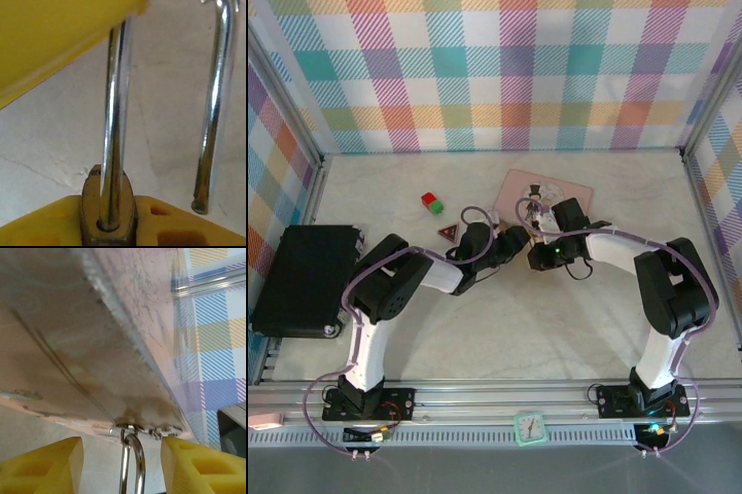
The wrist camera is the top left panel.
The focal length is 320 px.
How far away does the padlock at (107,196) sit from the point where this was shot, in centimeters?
7.2
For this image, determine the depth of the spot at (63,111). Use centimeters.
13.6
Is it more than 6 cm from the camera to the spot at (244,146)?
yes
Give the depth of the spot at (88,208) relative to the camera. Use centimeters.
7.6
